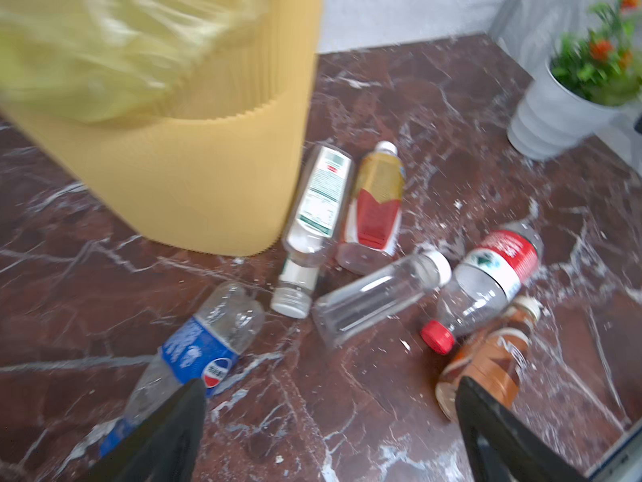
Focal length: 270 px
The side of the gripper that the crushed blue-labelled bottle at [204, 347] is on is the left.
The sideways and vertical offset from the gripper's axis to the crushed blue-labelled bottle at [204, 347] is 11 centimeters left and 10 centimeters down.
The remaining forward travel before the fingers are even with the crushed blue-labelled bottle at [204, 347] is 11 centimeters.
